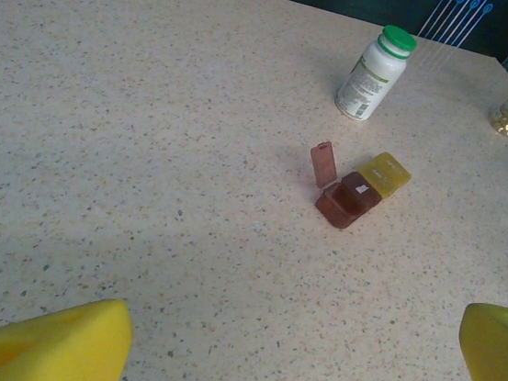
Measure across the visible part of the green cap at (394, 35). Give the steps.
Physical size ≈ 4.0 cm
Opposite edges: (383, 29), (416, 46)
Size in the image = √((416 − 383)² + (46 − 29)²) = 37 px
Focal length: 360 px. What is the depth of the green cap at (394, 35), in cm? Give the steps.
Depth = focal length × physical size ÷ size in the image = 360 × 4.0 ÷ 37 = 38.9 cm
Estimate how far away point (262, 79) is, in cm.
42.7
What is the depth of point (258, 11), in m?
0.52
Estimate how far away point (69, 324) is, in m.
0.08
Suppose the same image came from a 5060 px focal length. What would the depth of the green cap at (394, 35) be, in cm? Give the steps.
Depth = focal length × physical size ÷ size in the image = 5060 × 4.0 ÷ 37 = 547.0 cm
